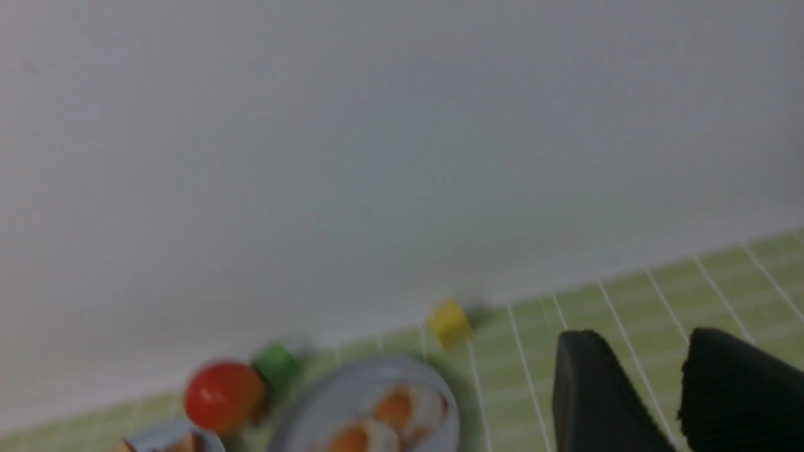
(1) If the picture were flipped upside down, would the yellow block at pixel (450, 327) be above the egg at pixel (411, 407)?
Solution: No.
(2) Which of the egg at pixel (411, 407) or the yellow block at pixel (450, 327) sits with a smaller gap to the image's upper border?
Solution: The yellow block.
